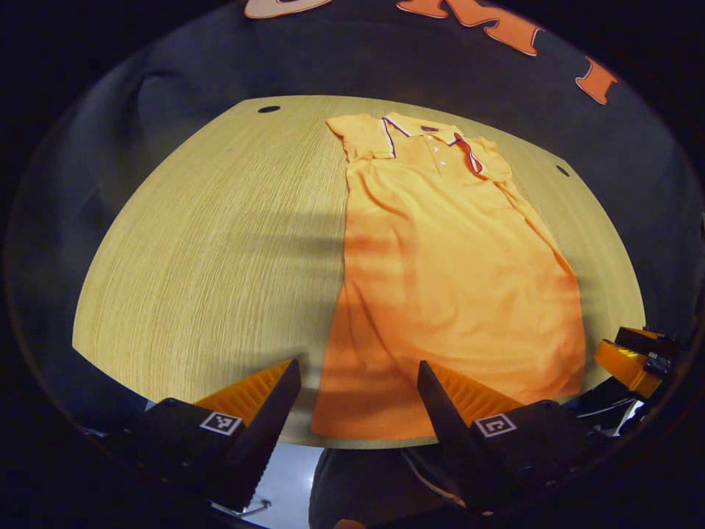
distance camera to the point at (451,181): 30.2 centimetres.
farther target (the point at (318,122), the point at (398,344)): The point at (318,122).
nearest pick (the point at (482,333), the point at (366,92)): The point at (482,333).
